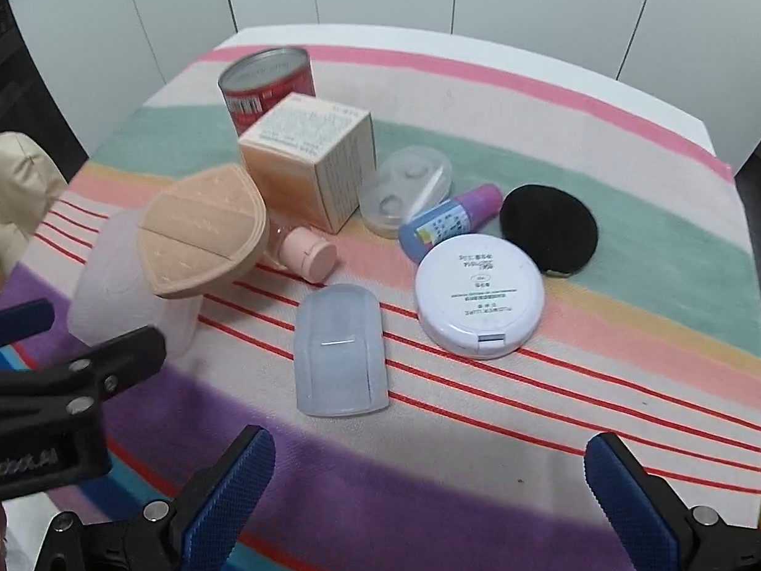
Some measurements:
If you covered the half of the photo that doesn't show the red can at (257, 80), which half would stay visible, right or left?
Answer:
left
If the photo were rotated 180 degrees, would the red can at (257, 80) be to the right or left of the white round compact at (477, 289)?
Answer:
right
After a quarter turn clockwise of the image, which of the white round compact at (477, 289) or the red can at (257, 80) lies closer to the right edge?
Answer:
the red can
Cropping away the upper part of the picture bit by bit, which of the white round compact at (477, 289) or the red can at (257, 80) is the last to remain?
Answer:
the white round compact
